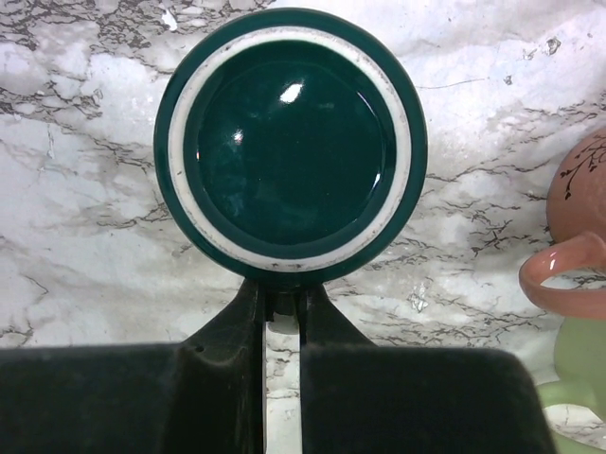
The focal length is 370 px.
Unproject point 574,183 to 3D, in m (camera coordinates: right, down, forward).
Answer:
(0.129, -0.022, 0.176)

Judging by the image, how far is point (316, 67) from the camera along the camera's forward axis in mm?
103

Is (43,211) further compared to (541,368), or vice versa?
(541,368)

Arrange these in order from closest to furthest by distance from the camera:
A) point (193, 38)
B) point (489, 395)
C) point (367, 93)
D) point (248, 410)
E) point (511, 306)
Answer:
point (489, 395) → point (248, 410) → point (367, 93) → point (193, 38) → point (511, 306)

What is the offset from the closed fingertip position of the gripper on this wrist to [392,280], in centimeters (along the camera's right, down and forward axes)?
(5.4, 0.9, 5.6)

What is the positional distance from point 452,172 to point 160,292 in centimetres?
17.0

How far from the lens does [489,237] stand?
20.0cm

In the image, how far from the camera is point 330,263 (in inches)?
4.36

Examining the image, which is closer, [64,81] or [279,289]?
[279,289]

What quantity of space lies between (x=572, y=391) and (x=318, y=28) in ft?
0.724

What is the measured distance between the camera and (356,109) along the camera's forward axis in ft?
0.344

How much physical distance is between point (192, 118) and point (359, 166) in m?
0.050

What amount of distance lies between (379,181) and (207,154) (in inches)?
2.00

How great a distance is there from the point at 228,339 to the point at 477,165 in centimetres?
16.3

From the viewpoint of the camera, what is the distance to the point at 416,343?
0.700ft

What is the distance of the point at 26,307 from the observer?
0.208 metres

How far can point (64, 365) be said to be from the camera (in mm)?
34

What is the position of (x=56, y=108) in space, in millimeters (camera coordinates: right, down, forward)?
(-125, -61, 184)

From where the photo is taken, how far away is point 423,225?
19.8 centimetres

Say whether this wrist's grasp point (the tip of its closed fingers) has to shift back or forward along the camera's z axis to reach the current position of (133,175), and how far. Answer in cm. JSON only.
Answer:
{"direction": "forward", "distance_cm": 4.3}

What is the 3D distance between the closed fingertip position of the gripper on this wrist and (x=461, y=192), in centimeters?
10.6

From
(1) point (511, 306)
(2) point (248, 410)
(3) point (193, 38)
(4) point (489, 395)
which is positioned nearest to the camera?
(4) point (489, 395)

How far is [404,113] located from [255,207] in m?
0.050

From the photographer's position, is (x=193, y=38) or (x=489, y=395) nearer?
(x=489, y=395)

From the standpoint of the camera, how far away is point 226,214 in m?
0.112

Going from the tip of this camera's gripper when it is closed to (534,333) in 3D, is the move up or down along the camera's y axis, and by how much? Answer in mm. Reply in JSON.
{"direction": "down", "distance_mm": 41}

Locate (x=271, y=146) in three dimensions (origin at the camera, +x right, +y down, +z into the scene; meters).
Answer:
(-0.010, -0.024, 0.108)
